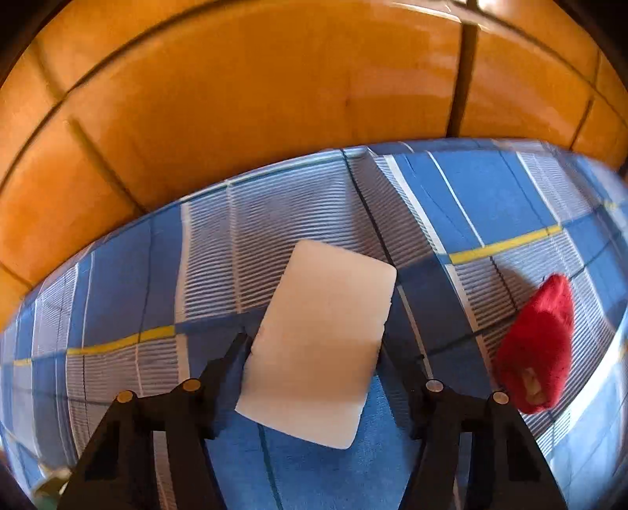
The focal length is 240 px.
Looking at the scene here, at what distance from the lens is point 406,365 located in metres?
0.087

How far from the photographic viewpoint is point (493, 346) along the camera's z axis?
10.3 cm

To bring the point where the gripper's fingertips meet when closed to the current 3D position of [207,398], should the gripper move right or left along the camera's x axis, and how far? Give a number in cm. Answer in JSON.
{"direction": "left", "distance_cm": 3.6}

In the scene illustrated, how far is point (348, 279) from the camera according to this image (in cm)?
11.9

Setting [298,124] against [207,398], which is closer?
[207,398]

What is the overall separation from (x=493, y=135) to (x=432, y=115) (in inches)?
4.61

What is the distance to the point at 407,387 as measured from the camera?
75 mm

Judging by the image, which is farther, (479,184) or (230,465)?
(479,184)

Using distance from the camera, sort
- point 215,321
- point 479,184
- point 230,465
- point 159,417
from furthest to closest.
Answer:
point 479,184, point 215,321, point 230,465, point 159,417

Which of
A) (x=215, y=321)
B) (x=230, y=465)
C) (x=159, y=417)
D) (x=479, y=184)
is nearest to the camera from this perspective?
(x=159, y=417)

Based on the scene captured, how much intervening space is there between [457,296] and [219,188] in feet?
0.612

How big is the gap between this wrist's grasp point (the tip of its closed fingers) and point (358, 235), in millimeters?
69

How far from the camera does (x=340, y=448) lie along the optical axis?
0.285ft

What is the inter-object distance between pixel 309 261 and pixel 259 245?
0.046m

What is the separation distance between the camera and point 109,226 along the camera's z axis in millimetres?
218

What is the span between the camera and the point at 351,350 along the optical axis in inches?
4.09

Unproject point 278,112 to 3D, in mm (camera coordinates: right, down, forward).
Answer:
(-29, -141, 175)

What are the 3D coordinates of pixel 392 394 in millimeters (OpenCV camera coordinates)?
(33, 50, 86)

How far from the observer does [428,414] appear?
0.206 ft

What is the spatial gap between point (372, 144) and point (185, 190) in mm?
195

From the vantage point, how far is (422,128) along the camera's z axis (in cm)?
21.3

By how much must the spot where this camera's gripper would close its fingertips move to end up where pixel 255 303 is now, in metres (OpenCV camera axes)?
(-0.032, -0.018, 0.005)

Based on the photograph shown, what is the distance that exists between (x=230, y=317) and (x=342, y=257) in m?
0.072

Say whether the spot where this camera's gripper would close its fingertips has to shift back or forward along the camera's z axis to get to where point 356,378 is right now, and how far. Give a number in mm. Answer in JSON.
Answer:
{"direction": "back", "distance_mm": 32}

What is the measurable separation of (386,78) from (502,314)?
213mm

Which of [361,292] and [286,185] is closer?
[361,292]

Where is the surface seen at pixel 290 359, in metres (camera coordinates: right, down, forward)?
(-0.010, 0.039, 0.103)
